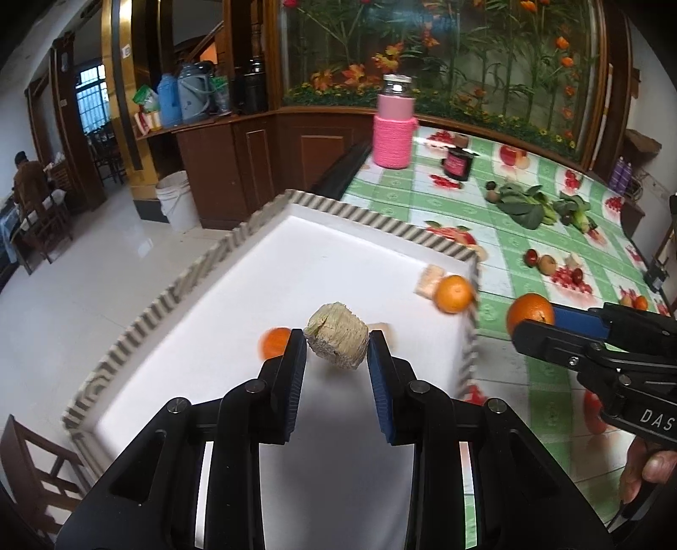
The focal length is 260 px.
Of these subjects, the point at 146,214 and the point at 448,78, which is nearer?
the point at 448,78

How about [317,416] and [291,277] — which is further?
[291,277]

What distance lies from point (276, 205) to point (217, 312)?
13.5 centimetres

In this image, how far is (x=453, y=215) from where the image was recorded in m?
0.35

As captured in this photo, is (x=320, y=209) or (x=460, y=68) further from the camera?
(x=460, y=68)

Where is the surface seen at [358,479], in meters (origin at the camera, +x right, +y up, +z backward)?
(0.014, -0.125, -0.125)

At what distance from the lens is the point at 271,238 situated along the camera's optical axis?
0.920 feet

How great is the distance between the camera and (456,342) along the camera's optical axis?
20.3cm

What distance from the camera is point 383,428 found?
0.242 ft

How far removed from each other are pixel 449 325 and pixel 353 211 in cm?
15.3

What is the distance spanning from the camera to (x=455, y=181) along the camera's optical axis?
44.9cm

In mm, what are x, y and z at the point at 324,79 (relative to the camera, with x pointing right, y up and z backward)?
(-56, 1008, -1055)

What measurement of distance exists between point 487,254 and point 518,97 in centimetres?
133.1

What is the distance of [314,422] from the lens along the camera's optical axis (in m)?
0.15

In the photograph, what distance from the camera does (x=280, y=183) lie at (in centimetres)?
149.1

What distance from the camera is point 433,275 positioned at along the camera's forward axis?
225 millimetres

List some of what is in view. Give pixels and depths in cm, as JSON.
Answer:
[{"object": "white tray", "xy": [339, 254], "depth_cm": 27.1}]

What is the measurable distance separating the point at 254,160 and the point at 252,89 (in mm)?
412
